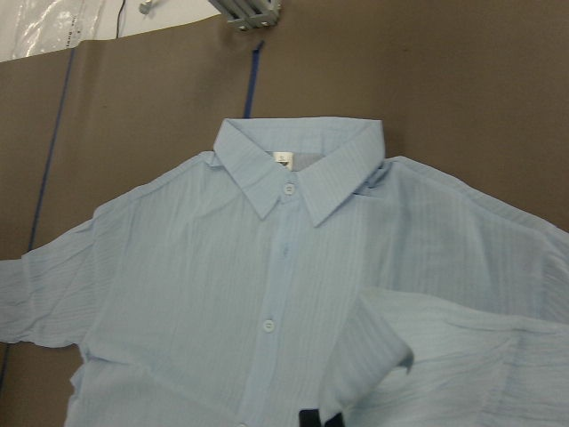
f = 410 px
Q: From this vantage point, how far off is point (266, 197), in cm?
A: Point (266, 197) sits about 46.6 cm away.
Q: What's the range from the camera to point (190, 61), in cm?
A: About 56.9 cm from the camera.
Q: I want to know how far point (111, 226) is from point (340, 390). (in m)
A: Best guess: 0.503 m.
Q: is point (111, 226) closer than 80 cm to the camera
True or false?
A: True.
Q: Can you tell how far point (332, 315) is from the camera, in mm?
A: Looks like 403 mm.
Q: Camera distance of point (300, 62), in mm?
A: Estimated at 478 mm.
